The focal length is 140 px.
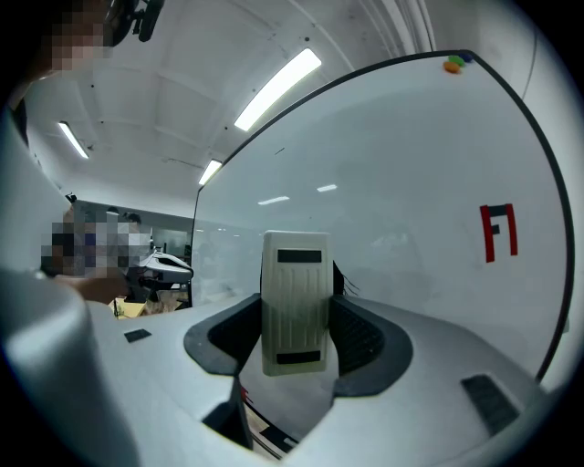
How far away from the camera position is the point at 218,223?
44.4 centimetres

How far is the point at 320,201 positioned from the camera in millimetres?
201

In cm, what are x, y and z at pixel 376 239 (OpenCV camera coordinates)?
(9.6, 1.3, 14.6)

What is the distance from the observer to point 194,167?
3.776 metres

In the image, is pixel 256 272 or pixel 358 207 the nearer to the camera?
pixel 358 207

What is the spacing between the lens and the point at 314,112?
0.763 feet

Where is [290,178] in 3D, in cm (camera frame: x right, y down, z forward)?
(-0.5, -9.4, 24.8)

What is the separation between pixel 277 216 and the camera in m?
0.255

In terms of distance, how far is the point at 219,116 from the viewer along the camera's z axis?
2.084m

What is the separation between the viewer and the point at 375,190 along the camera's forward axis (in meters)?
0.153

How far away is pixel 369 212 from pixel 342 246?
0.176ft

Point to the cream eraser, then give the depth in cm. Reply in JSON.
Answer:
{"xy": [294, 302], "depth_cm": 8.9}

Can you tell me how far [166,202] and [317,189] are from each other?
5.421 meters

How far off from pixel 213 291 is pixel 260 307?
460 millimetres

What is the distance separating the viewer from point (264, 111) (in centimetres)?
129.1

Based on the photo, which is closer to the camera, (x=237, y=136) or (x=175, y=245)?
(x=237, y=136)

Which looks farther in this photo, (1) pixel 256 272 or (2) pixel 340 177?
(1) pixel 256 272

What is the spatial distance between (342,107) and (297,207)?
0.203 meters
